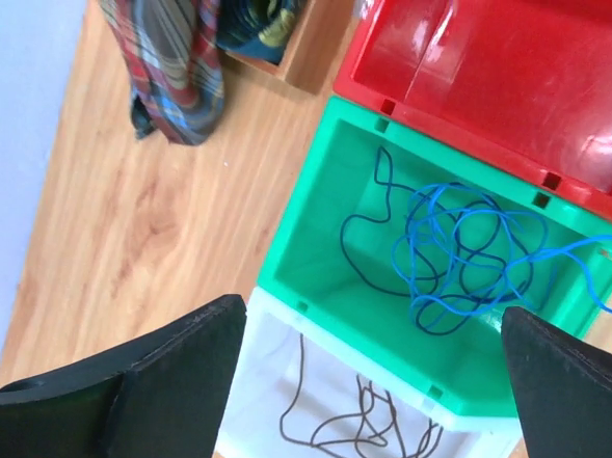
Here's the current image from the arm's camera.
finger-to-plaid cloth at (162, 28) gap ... 21.6 cm.
